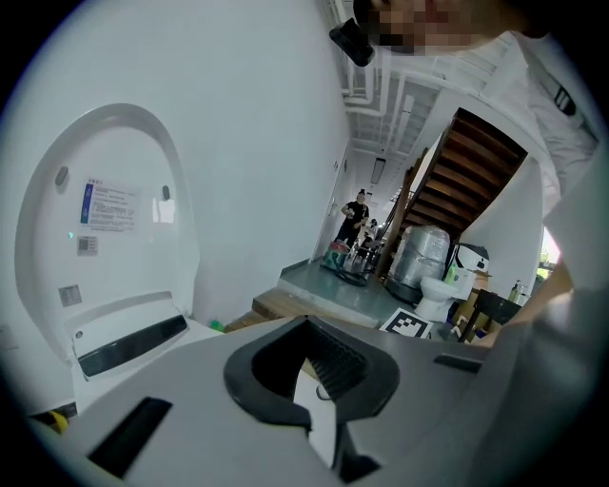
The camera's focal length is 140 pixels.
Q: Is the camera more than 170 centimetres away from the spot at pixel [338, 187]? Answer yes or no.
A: Yes
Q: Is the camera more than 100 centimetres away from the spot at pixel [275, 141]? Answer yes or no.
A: No
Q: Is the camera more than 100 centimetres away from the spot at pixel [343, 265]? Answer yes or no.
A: Yes
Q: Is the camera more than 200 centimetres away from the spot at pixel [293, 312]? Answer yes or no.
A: No
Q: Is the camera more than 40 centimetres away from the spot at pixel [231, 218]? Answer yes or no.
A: Yes
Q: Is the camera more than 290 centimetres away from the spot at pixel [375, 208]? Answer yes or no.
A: Yes
